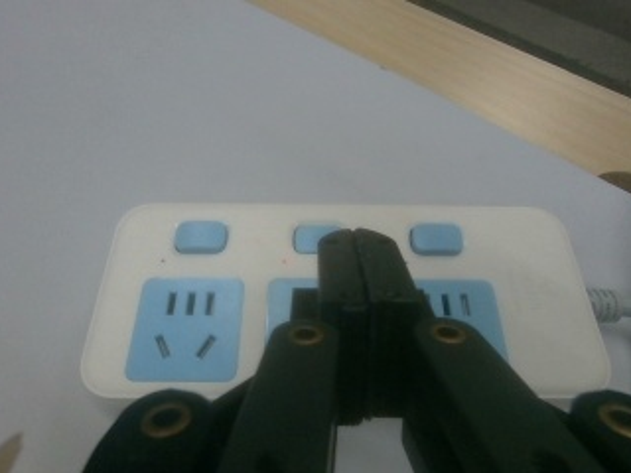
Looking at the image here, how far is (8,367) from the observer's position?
16.0 cm

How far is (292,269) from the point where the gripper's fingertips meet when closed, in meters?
0.040

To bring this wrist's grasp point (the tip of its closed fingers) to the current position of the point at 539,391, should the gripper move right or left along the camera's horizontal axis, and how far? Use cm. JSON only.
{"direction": "right", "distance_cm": 5.9}

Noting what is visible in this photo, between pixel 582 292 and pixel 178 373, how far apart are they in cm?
13.6

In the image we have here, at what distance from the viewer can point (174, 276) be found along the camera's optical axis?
0.146 m

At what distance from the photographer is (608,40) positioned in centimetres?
138.9

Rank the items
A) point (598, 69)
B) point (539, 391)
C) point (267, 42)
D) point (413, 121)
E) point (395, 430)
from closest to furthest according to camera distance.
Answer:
point (539, 391) → point (395, 430) → point (413, 121) → point (267, 42) → point (598, 69)

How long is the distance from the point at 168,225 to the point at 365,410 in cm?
10.5

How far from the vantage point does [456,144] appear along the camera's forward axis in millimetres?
220

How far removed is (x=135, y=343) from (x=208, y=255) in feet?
0.121

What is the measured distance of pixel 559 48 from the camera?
137.1 centimetres

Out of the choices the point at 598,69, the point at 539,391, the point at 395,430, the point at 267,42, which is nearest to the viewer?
the point at 539,391

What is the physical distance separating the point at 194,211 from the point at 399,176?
10.1cm

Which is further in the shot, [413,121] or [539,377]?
[413,121]

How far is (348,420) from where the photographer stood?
81 millimetres

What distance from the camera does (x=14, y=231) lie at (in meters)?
0.189

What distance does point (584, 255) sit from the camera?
0.617 feet

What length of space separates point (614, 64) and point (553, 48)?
7.40 inches

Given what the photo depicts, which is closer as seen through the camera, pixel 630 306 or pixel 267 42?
pixel 630 306

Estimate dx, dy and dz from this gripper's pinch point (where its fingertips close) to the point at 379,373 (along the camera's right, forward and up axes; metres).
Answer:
(0.003, -0.032, -0.019)

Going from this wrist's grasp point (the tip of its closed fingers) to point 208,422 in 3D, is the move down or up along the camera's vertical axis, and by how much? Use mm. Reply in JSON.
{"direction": "down", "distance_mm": 18}

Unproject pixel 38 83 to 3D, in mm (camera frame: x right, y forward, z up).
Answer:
(-154, 236, 85)

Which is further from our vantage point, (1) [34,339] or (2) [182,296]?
(1) [34,339]

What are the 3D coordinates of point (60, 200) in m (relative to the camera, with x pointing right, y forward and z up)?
(-0.119, 0.198, 0.017)

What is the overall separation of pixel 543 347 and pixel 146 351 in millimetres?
125

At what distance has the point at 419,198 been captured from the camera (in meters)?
0.202

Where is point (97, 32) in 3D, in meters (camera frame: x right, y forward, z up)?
(-0.133, 0.259, 0.124)
